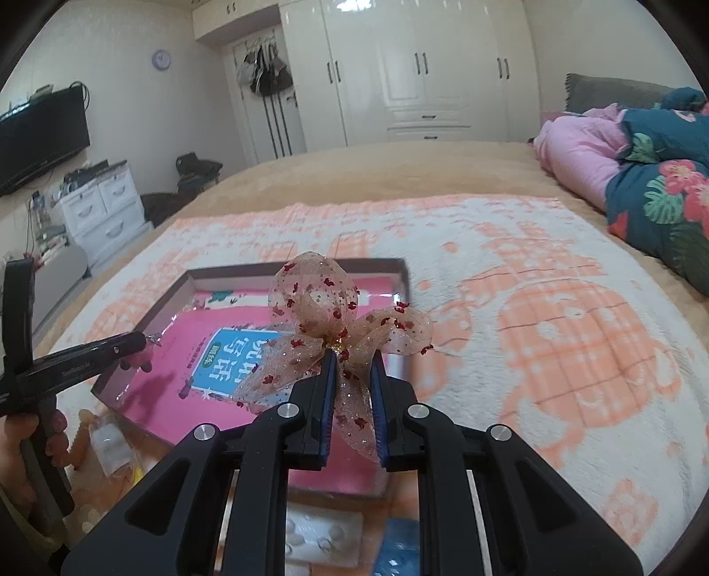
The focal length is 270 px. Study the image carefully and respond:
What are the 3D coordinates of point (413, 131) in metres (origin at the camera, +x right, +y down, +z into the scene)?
(0.562, -1.455, 2.137)

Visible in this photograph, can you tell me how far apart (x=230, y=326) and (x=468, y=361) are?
246mm

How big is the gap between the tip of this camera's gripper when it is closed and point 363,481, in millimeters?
80

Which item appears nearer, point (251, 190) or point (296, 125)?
point (251, 190)

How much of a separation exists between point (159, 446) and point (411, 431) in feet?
0.748

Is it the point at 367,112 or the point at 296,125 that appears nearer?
the point at 367,112

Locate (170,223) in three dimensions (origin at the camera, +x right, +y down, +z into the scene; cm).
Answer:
(-62.2, -23.0, 76.2)

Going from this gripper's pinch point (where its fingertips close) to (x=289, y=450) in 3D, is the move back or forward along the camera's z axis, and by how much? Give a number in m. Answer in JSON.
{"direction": "back", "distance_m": 0.068}

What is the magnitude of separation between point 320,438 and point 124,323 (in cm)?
42.8

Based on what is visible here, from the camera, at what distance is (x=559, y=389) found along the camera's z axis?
0.157m

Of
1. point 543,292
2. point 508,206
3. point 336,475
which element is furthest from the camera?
point 508,206

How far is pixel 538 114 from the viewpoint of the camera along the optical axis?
1729 millimetres

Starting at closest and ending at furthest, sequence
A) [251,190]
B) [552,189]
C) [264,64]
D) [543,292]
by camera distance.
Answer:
[543,292] < [552,189] < [251,190] < [264,64]

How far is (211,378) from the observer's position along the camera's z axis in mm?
223

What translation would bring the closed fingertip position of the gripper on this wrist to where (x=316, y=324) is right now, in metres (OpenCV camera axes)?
(-0.019, -0.019, 0.010)

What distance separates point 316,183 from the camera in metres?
0.750

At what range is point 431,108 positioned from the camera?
1971 mm

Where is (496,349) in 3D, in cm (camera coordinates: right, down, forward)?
(12.1, 4.9, 20.2)

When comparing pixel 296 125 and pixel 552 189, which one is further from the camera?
pixel 296 125

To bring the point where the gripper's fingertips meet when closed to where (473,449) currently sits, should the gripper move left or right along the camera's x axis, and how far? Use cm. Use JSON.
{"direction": "right", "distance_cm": 3.3}

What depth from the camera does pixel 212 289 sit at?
1.131 feet

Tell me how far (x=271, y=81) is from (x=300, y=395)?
3316 mm

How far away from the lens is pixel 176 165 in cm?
184.6

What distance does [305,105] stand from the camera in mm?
2091

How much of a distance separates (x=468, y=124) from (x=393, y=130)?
0.715 meters

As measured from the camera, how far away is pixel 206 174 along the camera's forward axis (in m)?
1.913

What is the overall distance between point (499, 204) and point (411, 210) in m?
0.182
